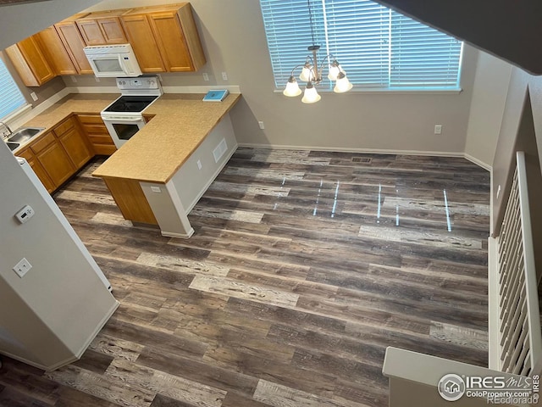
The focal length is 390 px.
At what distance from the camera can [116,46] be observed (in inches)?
204

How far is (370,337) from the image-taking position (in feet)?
11.0

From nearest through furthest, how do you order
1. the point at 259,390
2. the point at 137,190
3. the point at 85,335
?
the point at 259,390 < the point at 85,335 < the point at 137,190

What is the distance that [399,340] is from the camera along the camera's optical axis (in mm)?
3299

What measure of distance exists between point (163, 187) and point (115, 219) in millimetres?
1295

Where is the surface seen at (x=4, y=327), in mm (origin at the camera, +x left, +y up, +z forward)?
(2226, -1037, 3299)

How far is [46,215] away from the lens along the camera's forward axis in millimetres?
3277

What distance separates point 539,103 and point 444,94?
2.69 m

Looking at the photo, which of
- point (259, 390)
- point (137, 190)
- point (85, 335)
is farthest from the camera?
point (137, 190)

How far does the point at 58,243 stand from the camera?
3.41 meters

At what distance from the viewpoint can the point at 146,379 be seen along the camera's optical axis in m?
3.41

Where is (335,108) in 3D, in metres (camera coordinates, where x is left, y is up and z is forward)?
(-0.84, 1.23, 5.13)

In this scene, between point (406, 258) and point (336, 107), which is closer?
point (406, 258)

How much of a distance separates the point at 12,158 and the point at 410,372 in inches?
120

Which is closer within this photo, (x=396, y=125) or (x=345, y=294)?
(x=345, y=294)

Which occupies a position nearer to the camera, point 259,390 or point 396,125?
point 259,390

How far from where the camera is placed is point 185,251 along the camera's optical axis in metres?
4.53

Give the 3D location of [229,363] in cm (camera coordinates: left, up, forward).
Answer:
(36, -137, 340)

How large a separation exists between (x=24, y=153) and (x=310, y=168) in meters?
3.81

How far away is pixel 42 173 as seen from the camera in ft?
18.3

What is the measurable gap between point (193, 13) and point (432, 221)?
3.78m

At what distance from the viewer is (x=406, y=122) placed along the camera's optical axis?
490 cm

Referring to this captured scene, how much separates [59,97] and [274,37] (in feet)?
12.4
